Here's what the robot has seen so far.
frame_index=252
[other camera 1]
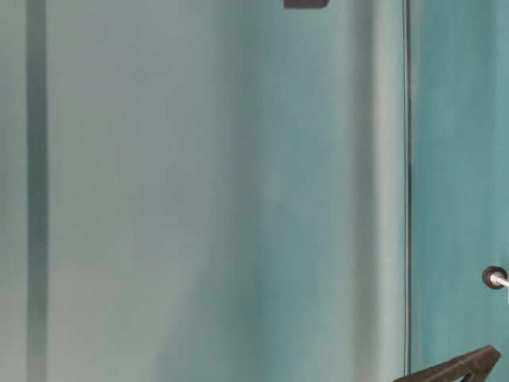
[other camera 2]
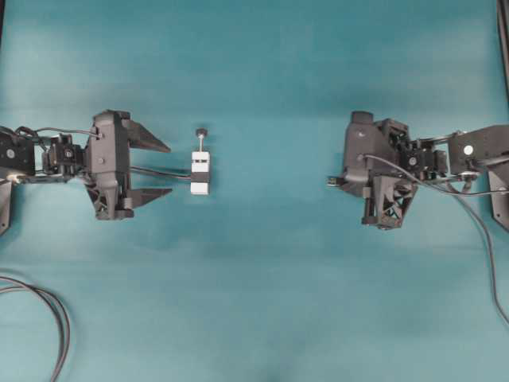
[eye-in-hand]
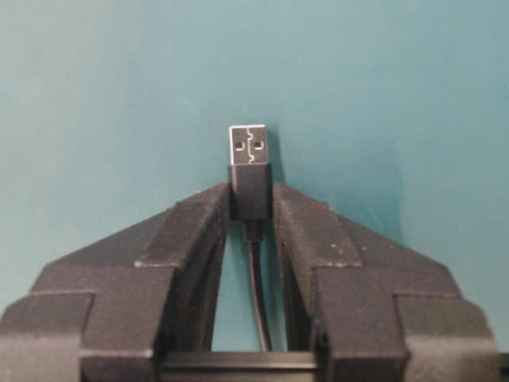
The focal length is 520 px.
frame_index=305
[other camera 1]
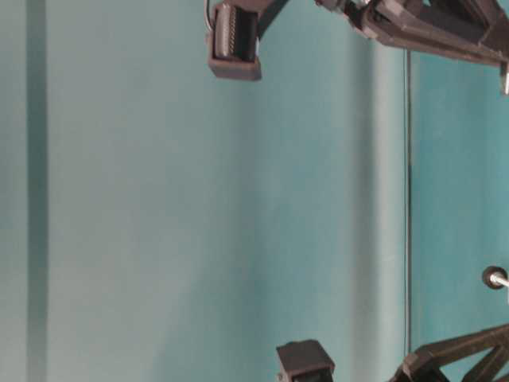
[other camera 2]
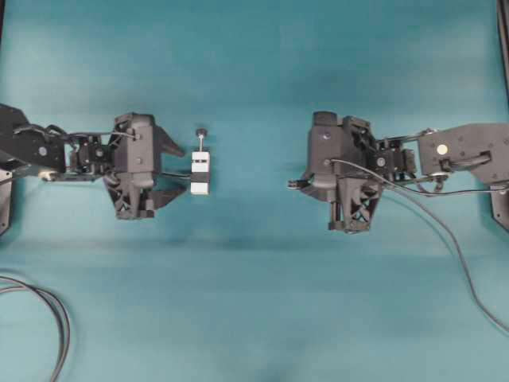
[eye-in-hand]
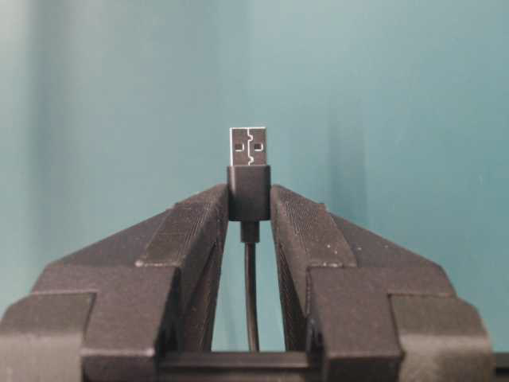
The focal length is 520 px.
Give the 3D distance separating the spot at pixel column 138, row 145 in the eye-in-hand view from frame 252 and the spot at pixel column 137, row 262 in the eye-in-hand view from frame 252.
They're about 2.4 in apart.
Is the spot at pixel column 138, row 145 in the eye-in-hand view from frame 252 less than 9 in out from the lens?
yes
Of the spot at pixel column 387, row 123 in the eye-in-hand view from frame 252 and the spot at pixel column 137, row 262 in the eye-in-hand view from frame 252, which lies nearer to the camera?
The spot at pixel column 137, row 262 in the eye-in-hand view from frame 252, it seems.
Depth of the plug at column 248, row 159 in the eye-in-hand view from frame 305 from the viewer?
The camera is 6.3 in from the plug at column 248, row 159 in the eye-in-hand view from frame 305.
